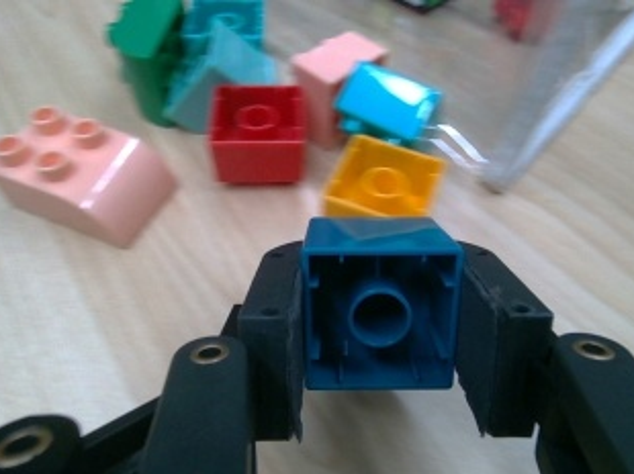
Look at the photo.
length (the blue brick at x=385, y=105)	3.3 cm
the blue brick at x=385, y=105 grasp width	2.2 cm
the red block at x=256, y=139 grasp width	3.2 cm
